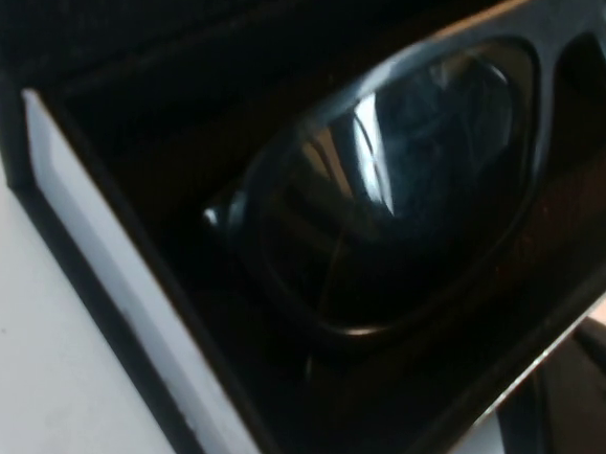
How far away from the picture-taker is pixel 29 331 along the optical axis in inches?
4.01

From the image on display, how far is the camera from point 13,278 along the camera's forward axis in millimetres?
103

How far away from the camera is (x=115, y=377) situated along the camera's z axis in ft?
0.34

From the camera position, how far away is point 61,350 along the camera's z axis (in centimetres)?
10.2

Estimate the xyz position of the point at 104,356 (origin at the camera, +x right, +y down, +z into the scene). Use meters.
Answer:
(-0.033, 0.021, 0.104)

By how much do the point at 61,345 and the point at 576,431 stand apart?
77 millimetres

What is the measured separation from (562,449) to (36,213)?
0.09 meters

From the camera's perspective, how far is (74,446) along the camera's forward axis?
10.0 centimetres

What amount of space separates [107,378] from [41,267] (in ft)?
0.07

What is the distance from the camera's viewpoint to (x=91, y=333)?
0.342 ft

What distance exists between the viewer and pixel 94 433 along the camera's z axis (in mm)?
101

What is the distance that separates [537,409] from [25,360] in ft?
0.25

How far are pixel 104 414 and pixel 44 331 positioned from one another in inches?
0.65

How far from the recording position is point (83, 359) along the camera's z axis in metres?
0.10

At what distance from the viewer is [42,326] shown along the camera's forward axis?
103mm

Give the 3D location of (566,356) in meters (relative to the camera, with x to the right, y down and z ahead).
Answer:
(0.040, 0.020, 0.096)

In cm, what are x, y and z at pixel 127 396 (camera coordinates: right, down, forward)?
(-2.9, 2.8, 10.3)
